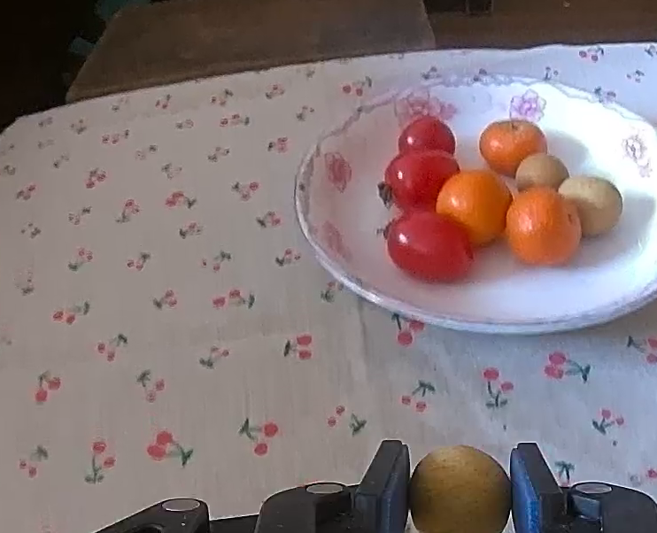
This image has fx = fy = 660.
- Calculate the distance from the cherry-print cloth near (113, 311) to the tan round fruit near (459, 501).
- 21.3 centimetres
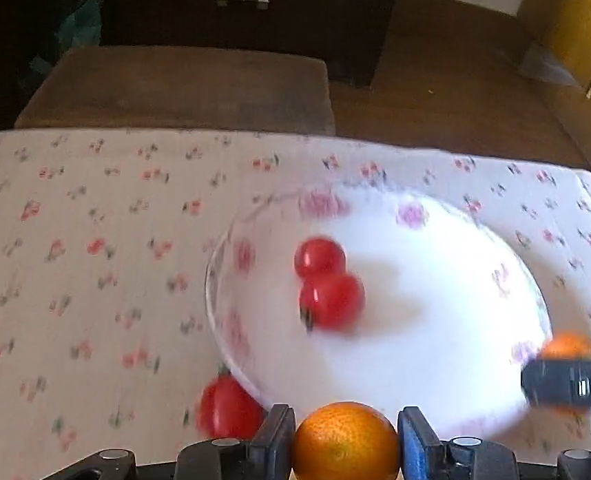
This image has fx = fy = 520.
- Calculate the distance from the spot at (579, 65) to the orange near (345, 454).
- 115.6 centimetres
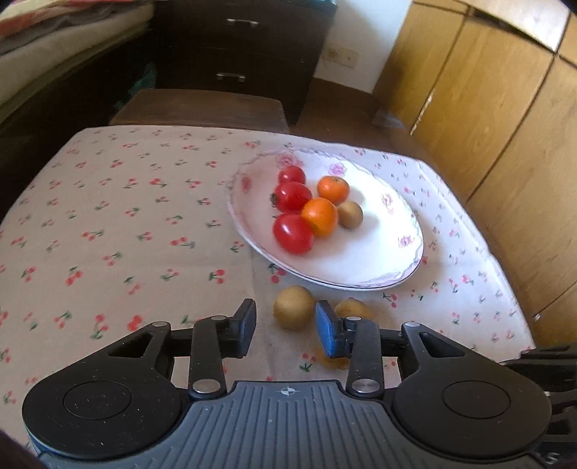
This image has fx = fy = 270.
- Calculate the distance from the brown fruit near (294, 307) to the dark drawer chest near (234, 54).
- 85.5 centimetres
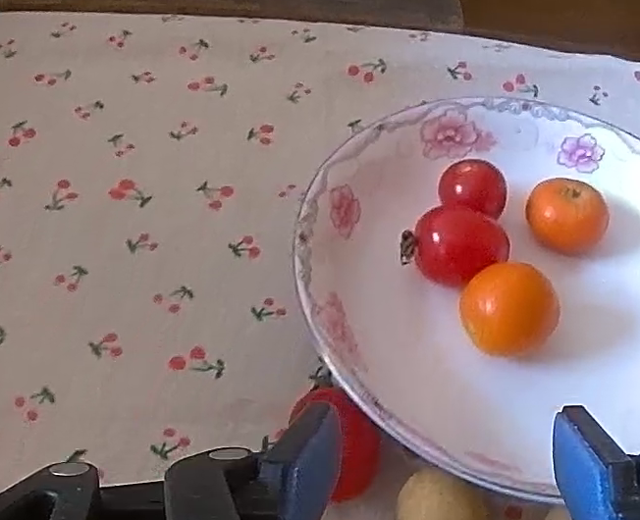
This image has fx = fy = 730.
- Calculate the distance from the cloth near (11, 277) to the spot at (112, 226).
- 4.7 centimetres
